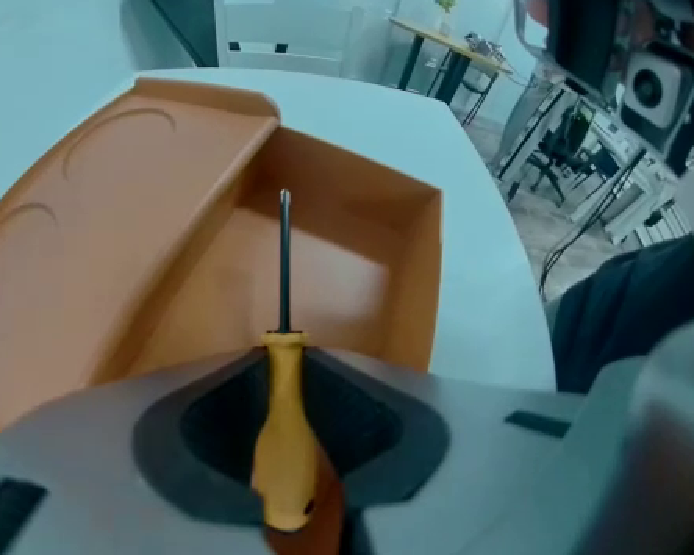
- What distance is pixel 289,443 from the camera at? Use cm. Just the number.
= 10.5
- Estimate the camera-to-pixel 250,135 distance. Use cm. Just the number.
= 11.5
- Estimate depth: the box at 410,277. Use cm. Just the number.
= 15.8
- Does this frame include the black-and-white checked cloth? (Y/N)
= N
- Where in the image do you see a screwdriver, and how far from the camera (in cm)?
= 283,435, 10.5 cm
